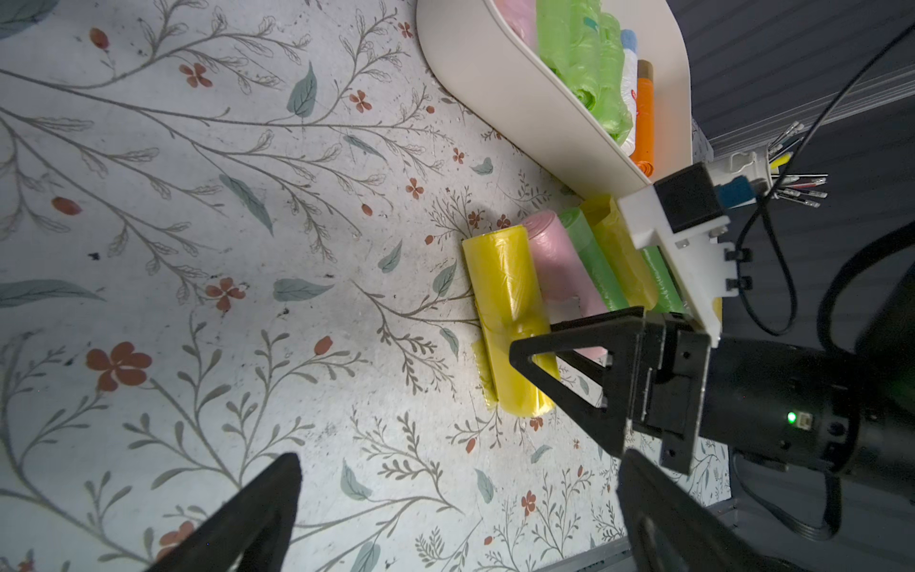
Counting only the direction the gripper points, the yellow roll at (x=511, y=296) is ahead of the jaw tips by 5.3 inches.
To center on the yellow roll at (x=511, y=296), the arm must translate right.
